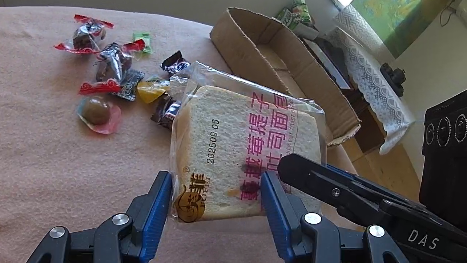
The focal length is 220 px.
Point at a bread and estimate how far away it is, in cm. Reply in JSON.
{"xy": [219, 128], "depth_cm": 11.5}
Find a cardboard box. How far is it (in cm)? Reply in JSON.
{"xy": [281, 64], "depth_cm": 43.0}
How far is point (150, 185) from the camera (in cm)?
17.9
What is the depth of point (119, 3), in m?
0.614
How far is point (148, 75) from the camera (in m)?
0.253
